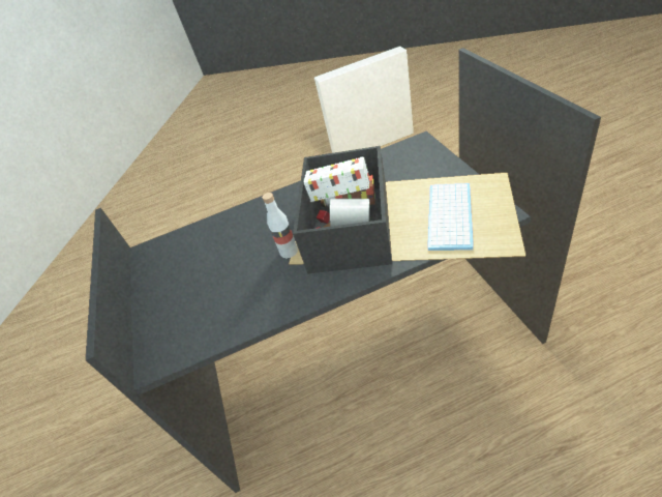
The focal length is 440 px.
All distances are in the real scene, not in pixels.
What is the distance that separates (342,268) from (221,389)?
43.36 inches

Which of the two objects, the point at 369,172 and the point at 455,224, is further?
the point at 369,172

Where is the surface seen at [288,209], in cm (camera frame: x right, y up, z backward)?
(-15.5, 14.2, -159.1)

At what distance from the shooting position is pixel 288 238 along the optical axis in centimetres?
135.9

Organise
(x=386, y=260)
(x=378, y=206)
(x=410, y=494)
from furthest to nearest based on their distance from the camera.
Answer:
(x=410, y=494)
(x=378, y=206)
(x=386, y=260)

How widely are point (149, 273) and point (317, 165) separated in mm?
678

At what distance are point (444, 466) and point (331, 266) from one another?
92.4cm

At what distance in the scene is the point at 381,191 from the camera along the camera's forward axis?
4.191 feet

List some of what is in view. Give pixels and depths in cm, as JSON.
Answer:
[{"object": "keyboard", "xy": [450, 217], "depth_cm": 135.9}, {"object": "mug", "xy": [349, 211], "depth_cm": 129.9}, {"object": "box", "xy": [337, 179], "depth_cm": 132.8}, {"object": "bottle", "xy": [279, 228], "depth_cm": 132.1}]

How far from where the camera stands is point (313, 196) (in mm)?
1370

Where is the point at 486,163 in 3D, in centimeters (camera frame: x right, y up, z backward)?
(62.0, 34.1, -173.5)

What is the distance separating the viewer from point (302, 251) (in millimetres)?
1272

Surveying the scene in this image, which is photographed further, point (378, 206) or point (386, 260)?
point (378, 206)

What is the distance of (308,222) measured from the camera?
139.6 cm

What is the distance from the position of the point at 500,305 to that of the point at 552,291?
0.432 metres

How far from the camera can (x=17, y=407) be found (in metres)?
2.241

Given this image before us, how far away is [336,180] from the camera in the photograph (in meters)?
1.331

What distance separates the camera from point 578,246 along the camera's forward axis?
221.3 cm
